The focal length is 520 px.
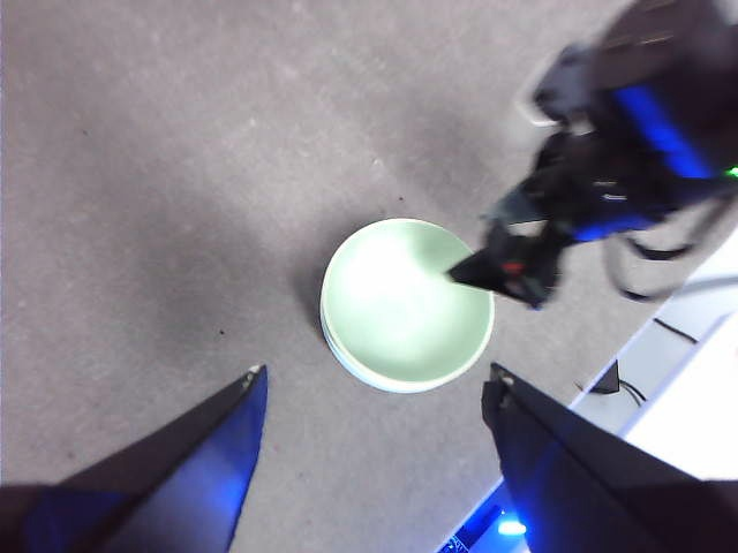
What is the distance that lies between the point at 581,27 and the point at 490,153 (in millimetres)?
241

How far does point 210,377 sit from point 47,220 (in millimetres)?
209

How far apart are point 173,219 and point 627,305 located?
1.491ft

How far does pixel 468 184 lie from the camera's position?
21.72 inches

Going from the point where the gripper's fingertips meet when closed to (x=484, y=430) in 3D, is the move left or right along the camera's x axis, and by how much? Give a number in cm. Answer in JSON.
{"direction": "right", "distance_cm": 1.9}

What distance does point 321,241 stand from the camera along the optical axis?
19.95 inches

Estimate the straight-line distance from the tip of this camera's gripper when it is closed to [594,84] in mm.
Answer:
195

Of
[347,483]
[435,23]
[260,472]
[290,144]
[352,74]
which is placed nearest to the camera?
[260,472]

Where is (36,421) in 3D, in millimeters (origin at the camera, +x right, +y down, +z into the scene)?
(-271, 115, 417)

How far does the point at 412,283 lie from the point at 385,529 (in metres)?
0.208

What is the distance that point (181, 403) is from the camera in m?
0.437

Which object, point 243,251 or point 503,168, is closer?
point 243,251

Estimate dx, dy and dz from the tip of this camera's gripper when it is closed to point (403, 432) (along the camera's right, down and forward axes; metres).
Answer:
(0.022, 0.108, 0.323)

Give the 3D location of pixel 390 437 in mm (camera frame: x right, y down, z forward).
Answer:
(11, 138, 452)

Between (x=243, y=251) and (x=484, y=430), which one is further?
(x=243, y=251)

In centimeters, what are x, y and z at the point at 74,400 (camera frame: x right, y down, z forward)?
(-24.6, 10.0, 42.7)

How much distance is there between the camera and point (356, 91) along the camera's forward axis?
0.576 metres

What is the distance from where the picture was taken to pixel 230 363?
453 mm

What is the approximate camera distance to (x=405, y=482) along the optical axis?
442mm

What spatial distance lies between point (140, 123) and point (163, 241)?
0.131 m

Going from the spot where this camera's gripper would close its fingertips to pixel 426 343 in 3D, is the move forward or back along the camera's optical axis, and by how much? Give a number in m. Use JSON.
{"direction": "forward", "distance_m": 0.324}

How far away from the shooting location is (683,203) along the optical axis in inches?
10.68

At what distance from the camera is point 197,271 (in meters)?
0.479

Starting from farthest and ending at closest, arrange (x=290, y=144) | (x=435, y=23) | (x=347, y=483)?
1. (x=435, y=23)
2. (x=290, y=144)
3. (x=347, y=483)

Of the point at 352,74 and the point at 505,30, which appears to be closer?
the point at 352,74

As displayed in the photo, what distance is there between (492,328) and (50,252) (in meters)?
0.408

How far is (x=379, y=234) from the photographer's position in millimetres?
449
